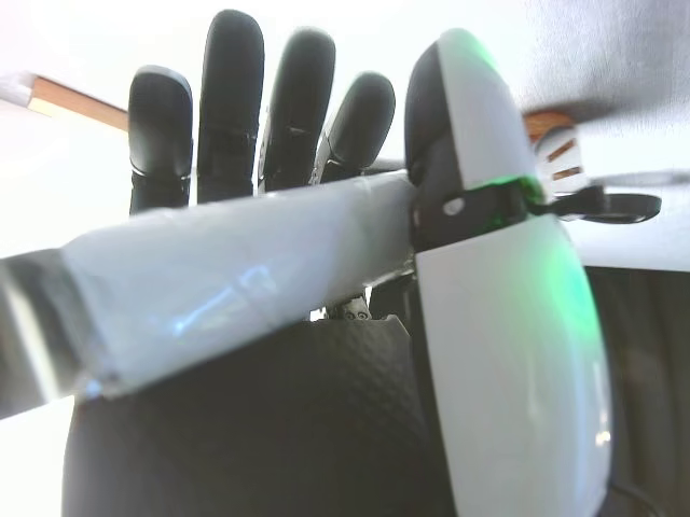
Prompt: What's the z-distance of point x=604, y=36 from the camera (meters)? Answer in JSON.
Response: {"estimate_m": 0.122}

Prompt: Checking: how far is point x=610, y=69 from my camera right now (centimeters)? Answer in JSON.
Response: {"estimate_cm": 13.7}

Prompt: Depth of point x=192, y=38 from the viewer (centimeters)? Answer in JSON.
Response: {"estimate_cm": 15.8}

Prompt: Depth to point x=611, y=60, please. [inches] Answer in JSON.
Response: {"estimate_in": 5.2}

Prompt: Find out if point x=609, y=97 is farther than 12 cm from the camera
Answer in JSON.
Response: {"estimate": true}

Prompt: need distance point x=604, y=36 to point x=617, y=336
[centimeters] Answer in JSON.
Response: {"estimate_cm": 75.5}

